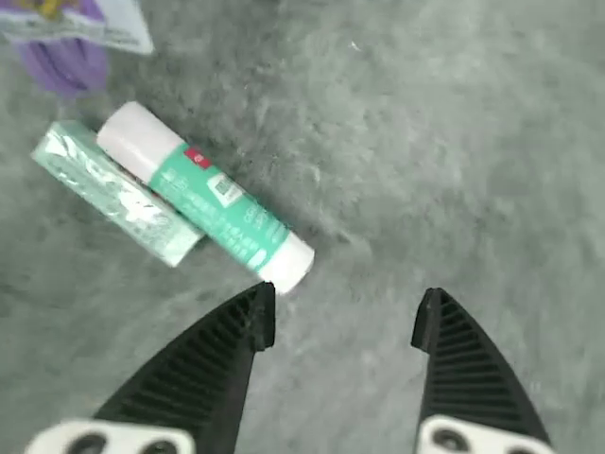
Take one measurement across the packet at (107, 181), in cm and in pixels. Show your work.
Actual size ≈ 5.9 cm
Edges: (46, 132), (191, 249)
Size in the image = √((191 - 46)² + (249 - 132)²) = 186 px
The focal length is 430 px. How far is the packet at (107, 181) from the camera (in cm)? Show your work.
Depth = focal length × actual size / size in the image = 430 × 5.9 / 186 = 13.6 cm
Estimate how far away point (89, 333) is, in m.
0.17
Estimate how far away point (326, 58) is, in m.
0.15
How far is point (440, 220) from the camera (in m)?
0.16
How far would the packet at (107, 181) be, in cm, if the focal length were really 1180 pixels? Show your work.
Depth = focal length × actual size / size in the image = 1180 × 5.9 / 186 = 37.4 cm
